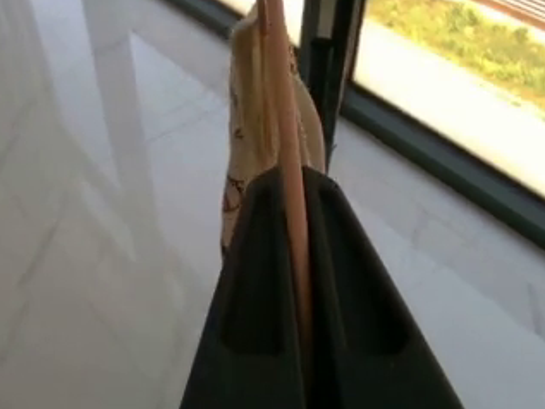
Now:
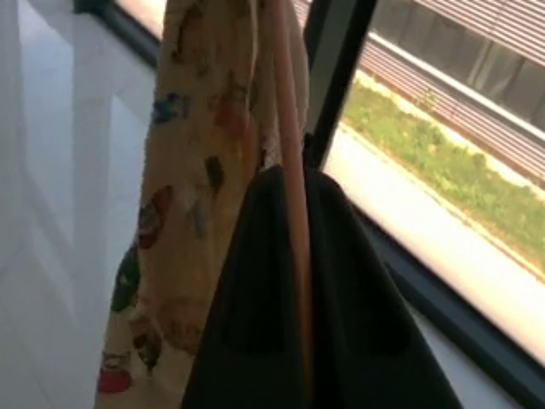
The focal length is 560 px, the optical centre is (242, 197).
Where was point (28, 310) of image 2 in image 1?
[87, 261]
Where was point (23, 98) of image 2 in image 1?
[41, 55]
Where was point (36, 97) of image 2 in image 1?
[54, 51]
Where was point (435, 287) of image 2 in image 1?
[488, 176]
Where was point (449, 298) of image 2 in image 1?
[503, 184]
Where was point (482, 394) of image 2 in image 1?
out of view
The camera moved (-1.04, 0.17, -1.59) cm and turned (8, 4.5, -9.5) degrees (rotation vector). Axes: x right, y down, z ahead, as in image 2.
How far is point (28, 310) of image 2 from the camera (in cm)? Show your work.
In image 1: (87, 261)
Lens distortion: small
Corrected for the turn = (87, 261) rotated by (-8, -4.5, 9.5) degrees = (19, 313)
Shift in x = 19 - 28 = -9 px, too small to triangulate
Depth ≈ 106.8 cm
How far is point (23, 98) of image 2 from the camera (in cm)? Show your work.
In image 1: (41, 55)
Lens distortion: small
Corrected for the turn = (41, 55) rotated by (-8, -4.5, 9.5) degrees = (17, 98)
Shift in x = 17 - 23 = -6 px, too small to triangulate
Depth ≈ 158.9 cm
